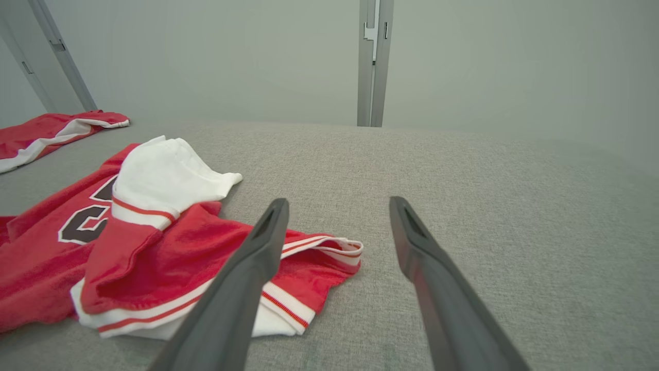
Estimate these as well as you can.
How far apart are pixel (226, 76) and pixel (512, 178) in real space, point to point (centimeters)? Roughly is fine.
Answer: 76
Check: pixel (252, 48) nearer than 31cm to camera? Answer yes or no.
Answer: no
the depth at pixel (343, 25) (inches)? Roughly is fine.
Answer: 24
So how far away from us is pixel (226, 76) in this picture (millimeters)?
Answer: 750
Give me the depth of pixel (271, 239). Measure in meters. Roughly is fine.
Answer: 0.08
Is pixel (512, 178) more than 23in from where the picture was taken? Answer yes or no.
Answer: no
